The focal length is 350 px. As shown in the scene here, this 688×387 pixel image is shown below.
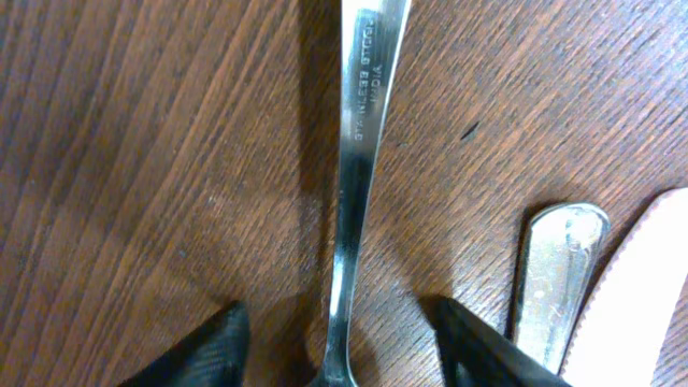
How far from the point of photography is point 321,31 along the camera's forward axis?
2.94 inches

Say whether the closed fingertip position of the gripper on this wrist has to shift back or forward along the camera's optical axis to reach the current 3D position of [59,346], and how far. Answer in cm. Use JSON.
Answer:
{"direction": "forward", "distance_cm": 1.9}

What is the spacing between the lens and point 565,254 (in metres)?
0.09

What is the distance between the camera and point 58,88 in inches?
3.26

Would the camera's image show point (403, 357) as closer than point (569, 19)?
No

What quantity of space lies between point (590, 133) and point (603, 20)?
0.076 ft

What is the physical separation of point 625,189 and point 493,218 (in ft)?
0.10

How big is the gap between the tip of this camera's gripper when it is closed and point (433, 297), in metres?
0.03

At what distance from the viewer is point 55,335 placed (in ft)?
0.37

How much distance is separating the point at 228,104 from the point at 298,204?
1.15 inches

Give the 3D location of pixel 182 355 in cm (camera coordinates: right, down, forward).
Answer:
(-3.0, 3.0, 6.4)

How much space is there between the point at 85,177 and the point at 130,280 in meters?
0.03

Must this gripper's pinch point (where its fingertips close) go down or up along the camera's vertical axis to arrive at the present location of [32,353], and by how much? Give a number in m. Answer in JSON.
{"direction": "down", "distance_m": 0.020}

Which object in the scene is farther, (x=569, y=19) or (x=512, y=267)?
(x=512, y=267)

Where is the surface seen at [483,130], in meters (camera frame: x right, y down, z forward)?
(0.032, -0.015, 0.080)

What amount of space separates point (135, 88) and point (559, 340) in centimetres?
12.9

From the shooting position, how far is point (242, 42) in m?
0.08

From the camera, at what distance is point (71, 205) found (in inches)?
3.72

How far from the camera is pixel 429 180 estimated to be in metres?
0.09

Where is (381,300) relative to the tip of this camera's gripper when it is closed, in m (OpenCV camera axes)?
(0.011, -0.004, 0.004)

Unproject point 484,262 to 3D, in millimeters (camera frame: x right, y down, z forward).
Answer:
(37, 18, 93)

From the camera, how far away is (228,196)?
90 millimetres

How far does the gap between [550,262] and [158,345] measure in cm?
11.9

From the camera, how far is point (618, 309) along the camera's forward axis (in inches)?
3.62
